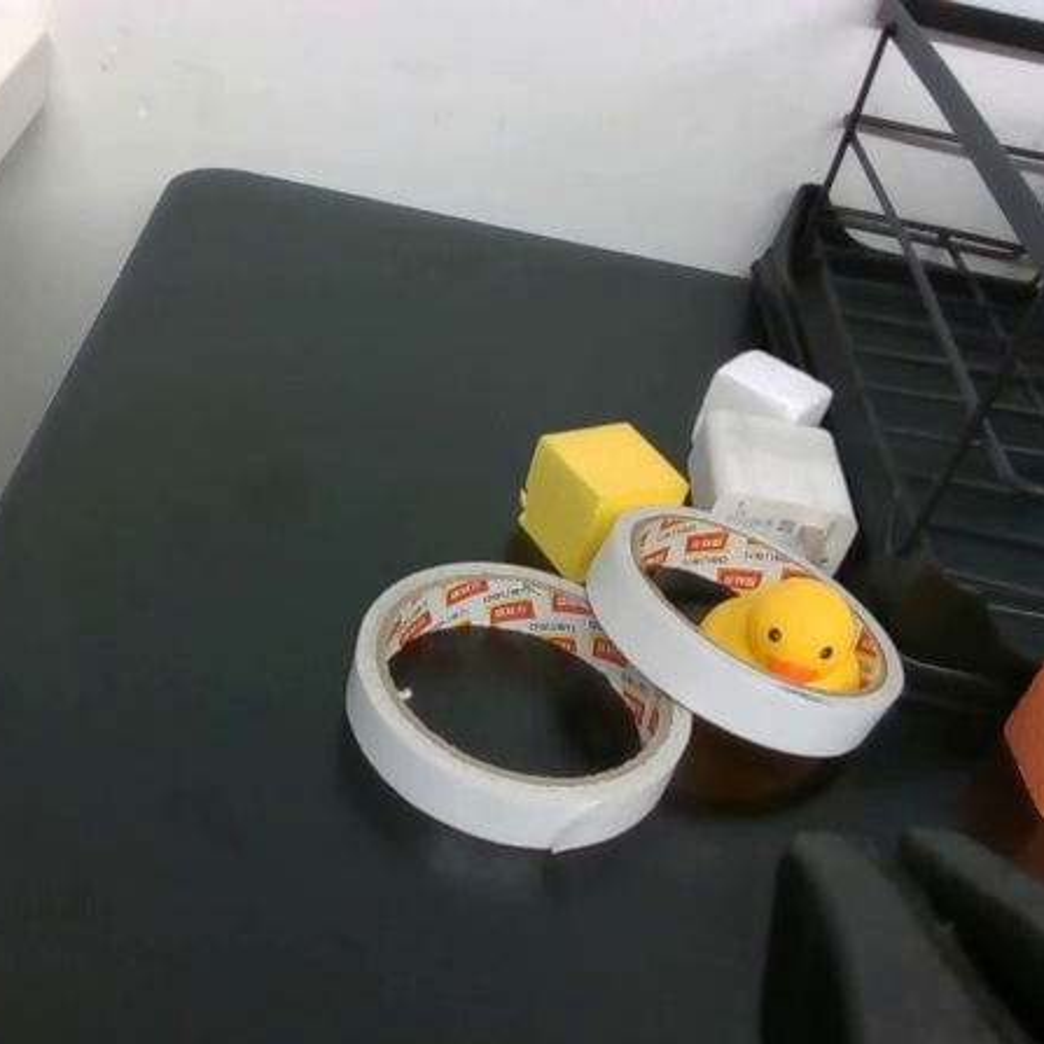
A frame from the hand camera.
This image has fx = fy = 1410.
[request] Let's figure out how wide the white block seen at (764,472) is. (Unit: metres)
[reply] Something like 0.061 metres.
[request] Using depth, how far is the rack seen at (935,325) from the white block seen at (764,472) in metres?
[reply] The distance is about 0.157 metres.
